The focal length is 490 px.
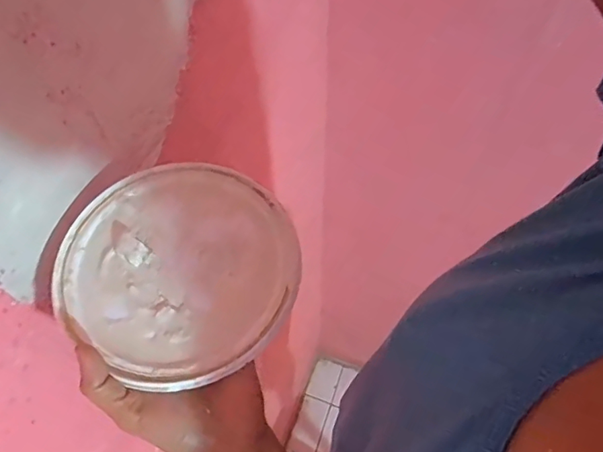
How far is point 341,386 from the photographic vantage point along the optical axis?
7.761 ft

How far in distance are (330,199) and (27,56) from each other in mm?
1386

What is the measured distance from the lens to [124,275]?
14.03 inches

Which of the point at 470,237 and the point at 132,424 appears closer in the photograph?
the point at 132,424

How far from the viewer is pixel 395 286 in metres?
1.92

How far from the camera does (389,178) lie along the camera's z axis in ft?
5.01

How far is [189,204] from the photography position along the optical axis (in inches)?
15.27

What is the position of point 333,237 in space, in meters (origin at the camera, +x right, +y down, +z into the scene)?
(0.114, 0.042, 1.808)

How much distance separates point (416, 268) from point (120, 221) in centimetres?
156.8

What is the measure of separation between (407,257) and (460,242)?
205 mm

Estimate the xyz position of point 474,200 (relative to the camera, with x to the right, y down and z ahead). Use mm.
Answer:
(514, -77, 1499)

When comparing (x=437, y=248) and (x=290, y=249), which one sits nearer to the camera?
(x=290, y=249)

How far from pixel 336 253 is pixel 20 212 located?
156.3cm

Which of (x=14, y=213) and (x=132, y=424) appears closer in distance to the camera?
(x=132, y=424)

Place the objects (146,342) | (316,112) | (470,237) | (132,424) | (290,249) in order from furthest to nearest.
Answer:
(470,237) > (316,112) > (290,249) > (146,342) > (132,424)

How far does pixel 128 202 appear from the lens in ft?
1.29

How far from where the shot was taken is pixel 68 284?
350 millimetres

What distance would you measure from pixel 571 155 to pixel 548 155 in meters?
0.05

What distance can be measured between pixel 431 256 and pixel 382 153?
510 millimetres

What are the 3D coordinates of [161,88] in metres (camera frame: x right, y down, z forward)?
(-0.138, -0.136, 0.470)

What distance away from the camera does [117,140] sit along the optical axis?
1.420ft

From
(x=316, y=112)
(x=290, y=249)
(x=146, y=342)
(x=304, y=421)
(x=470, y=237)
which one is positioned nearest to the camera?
(x=146, y=342)

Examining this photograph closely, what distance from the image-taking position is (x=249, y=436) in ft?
1.03
